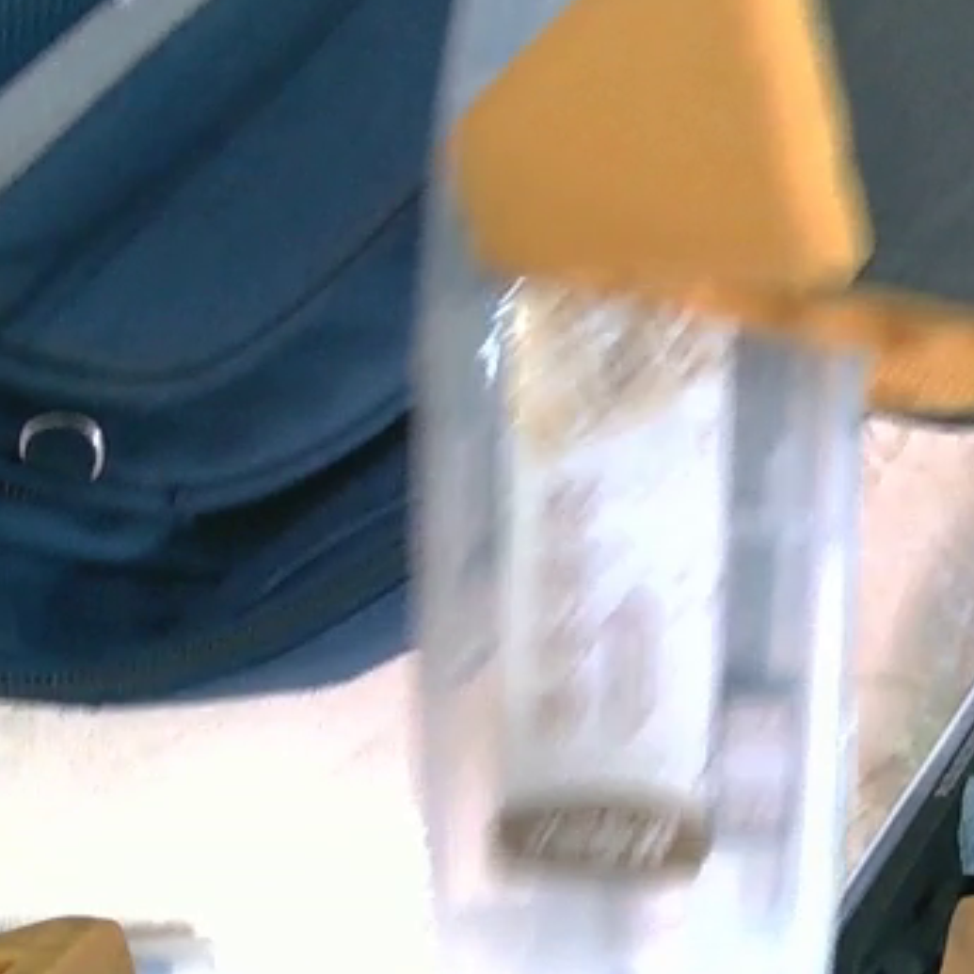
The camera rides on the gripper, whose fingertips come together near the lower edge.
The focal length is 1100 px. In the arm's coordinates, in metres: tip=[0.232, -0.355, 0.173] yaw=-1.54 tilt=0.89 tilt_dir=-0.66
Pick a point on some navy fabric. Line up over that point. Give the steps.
Navy fabric: pixel (196, 275)
Going straight down, the gripper lands at: (31, 840)
Gap right in the picture ≈ -0.001 m
Gap up in the picture ≈ 0.092 m
Picture right, in the arm's axes = (cos(yaw), sin(yaw)) = (cos(-1.54), sin(-1.54)) = (0.031, -1.000)
Picture up, in the arm's axes = (-sin(yaw), cos(yaw)) = (1.000, 0.031)
Move = gap right × picture right + gap up × picture up = -0.001 × (0.031, -1.000) + 0.092 × (1.000, 0.031) = (0.092, 0.004) m
New position = tip + move = (0.232, -0.355) + (0.092, 0.004) = (0.324, -0.351) m
Distance to move = √(0.092² + 0.004²) = 0.092 m
Lined up to begin with (within 0.02 m)? 0.092 ≥ 0.02, so no
